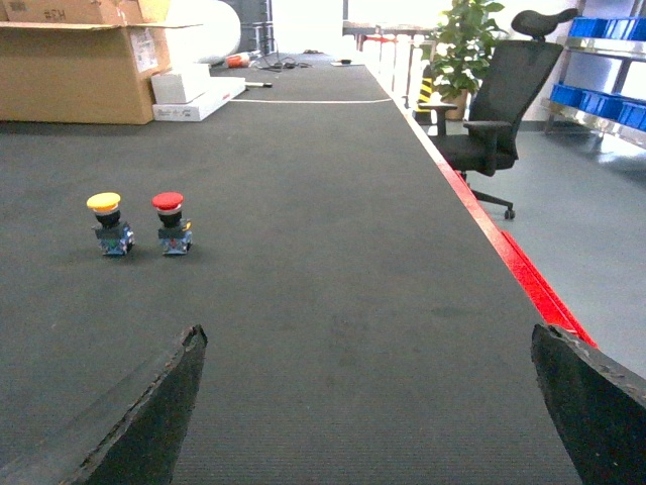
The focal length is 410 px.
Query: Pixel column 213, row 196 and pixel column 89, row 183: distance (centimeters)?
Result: around 25.9cm
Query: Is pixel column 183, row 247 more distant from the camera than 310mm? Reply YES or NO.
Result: YES
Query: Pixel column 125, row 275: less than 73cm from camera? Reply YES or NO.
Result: YES
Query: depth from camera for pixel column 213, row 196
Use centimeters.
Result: around 72.2cm
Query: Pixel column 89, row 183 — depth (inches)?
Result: around 30.4in
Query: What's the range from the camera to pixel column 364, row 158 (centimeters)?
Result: around 91.4cm
